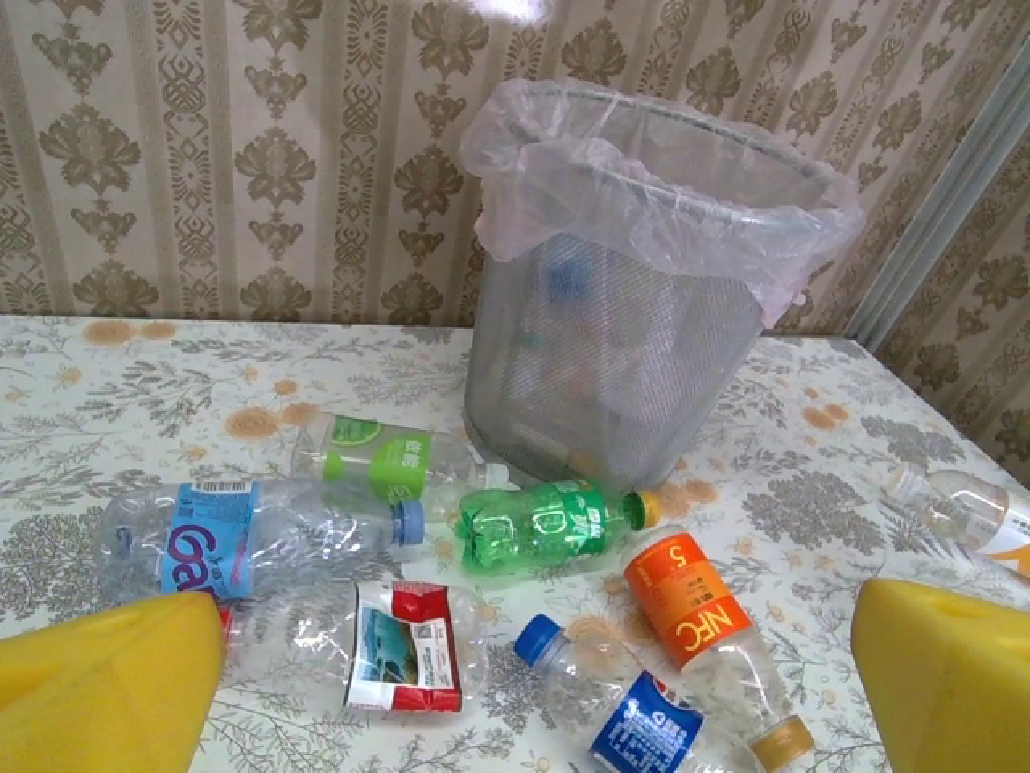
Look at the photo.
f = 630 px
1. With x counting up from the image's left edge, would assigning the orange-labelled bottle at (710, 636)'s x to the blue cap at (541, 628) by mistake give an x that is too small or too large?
Too large
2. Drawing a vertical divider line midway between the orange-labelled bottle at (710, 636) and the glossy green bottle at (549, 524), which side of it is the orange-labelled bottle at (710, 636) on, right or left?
Right
